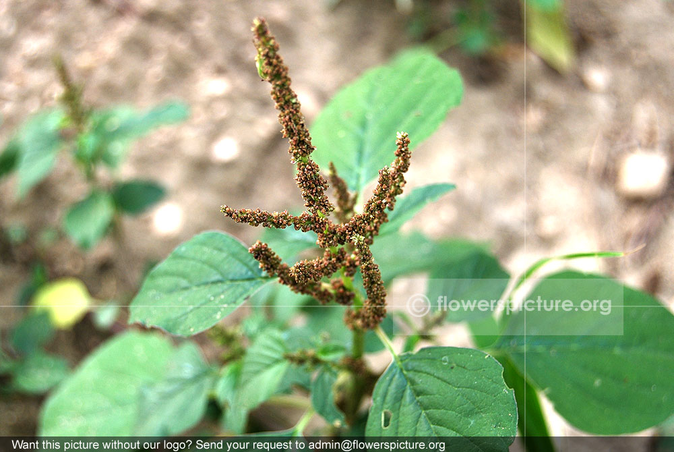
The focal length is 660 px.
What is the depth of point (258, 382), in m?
0.204
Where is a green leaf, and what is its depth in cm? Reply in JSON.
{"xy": [384, 114], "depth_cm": 22.9}
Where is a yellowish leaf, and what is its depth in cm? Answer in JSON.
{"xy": [63, 301], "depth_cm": 35.6}
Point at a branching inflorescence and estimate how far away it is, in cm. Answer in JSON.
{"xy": [321, 207], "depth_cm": 16.9}
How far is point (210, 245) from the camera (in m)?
0.191
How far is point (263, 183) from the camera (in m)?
0.393
